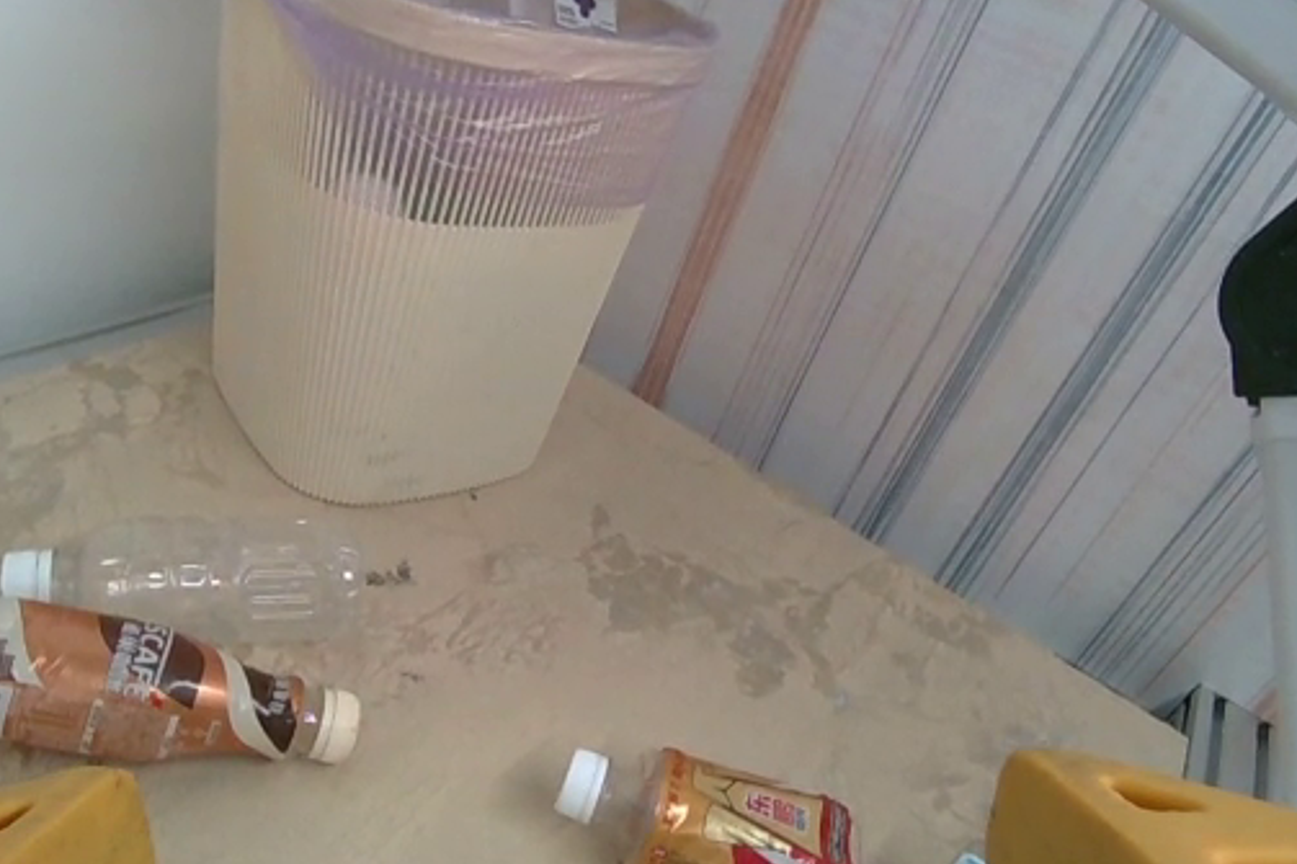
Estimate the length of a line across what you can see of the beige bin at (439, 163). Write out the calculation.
Physical size ~ 23.7 cm
Edge pixels: (219, 136), (605, 296)
Size in pixels = sqrt((605 - 219)**2 + (296 - 136)**2) = 418 px
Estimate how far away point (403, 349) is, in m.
0.550
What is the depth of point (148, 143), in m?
0.733
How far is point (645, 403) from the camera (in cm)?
90.8
